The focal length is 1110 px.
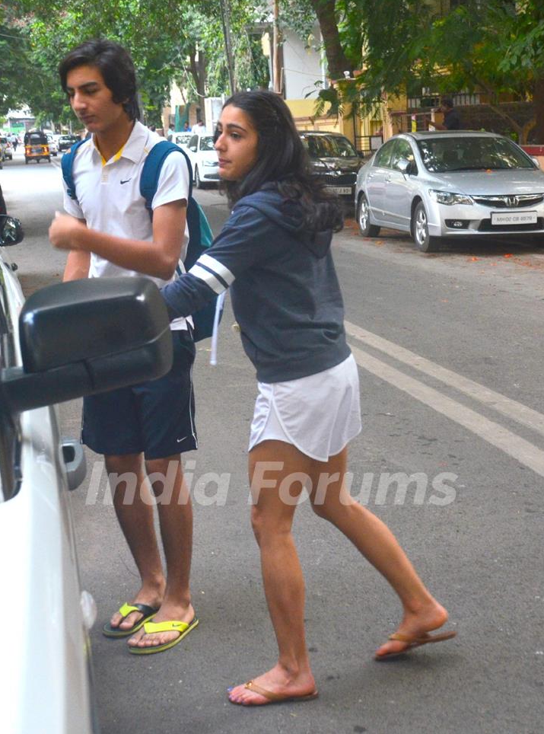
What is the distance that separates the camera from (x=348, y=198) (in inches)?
866

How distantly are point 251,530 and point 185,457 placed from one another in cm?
109

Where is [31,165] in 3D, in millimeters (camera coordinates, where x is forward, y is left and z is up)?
(79369, 17172, 14373)

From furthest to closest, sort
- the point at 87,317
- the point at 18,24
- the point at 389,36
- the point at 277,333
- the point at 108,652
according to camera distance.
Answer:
1. the point at 18,24
2. the point at 389,36
3. the point at 108,652
4. the point at 277,333
5. the point at 87,317

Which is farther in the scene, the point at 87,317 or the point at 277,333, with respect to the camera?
the point at 277,333

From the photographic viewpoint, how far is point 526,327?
9.42 m

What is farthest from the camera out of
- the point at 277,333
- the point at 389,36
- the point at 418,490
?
the point at 389,36

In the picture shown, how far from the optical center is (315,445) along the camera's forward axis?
3.25 m

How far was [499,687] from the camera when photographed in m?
3.46

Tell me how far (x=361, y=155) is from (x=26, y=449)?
21.3 metres

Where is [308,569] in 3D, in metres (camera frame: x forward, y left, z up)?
(4.46, -0.15, -0.81)

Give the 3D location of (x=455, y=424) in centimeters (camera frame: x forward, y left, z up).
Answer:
(645, -106, -33)

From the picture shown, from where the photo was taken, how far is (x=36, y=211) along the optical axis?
2645cm

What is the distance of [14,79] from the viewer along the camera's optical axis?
2396 inches

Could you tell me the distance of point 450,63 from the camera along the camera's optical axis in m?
19.8

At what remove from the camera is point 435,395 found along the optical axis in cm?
711

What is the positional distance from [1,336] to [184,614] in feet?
4.27

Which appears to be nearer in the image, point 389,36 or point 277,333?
point 277,333

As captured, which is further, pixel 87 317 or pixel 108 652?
pixel 108 652

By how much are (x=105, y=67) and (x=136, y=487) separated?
141 cm

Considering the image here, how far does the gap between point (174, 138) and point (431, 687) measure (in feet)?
145

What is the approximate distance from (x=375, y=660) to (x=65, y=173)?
1.92 meters

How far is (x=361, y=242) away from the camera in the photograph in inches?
666
